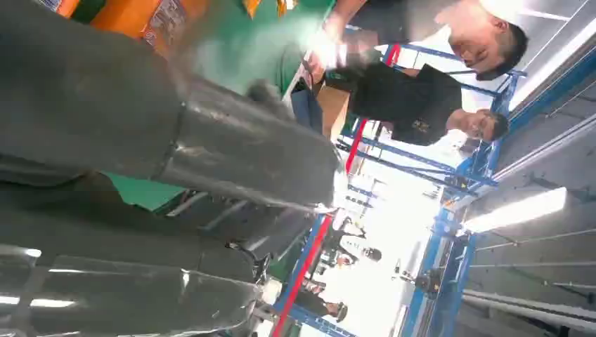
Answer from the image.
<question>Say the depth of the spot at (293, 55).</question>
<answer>0.824 m</answer>
